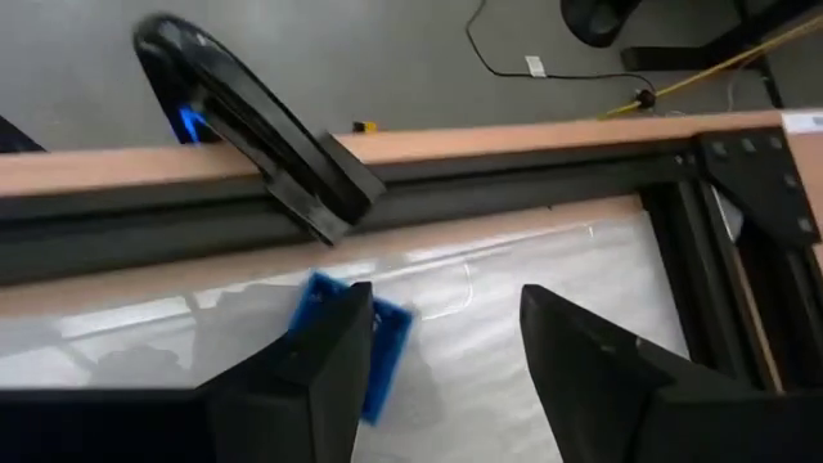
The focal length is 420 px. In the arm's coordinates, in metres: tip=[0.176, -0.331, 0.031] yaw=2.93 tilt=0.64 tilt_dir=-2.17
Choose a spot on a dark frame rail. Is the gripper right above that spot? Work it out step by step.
Dark frame rail: at (385, 211)
Where the gripper would land: (411, 310)
Error right in the image ~ -0.013 m
Error up in the image ~ 0.031 m
Image right, in the arm's axes = (cos(yaw), sin(yaw)) = (cos(2.93), sin(2.93)) = (-0.978, 0.210)
Image up, in the arm's axes = (-sin(yaw), cos(yaw)) = (-0.210, -0.978)
Move = error right * image right + error up * image up = -0.013 * (-0.978, 0.210) + 0.031 * (-0.210, -0.978) = (0.006, -0.033) m
Goal = tip + move = (0.176, -0.331) + (0.006, -0.033) = (0.182, -0.364) m
Distance to move = sqrt(0.006**2 + (-0.033)**2) = 0.034 m
Lined up (within 0.02 m)? 0.034 >= 0.02, so no
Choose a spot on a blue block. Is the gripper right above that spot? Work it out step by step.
Blue block: at (388, 344)
Where the gripper would land: (411, 310)
Error right in the image ~ -0.012 m
Error up in the image ~ -0.011 m
Image right, in the arm's axes = (cos(yaw), sin(yaw)) = (cos(2.93), sin(2.93)) = (-0.978, 0.210)
Image up, in the arm's axes = (-sin(yaw), cos(yaw)) = (-0.210, -0.978)
Move = error right * image right + error up * image up = -0.012 * (-0.978, 0.210) + (-0.011) * (-0.210, -0.978) = (0.014, 0.008) m
Goal = tip + move = (0.176, -0.331) + (0.014, 0.008) = (0.190, -0.323) m
Distance to move = sqrt(0.014**2 + 0.008**2) = 0.016 m
Lined up (within 0.02 m)? 0.016 < 0.02, so yes
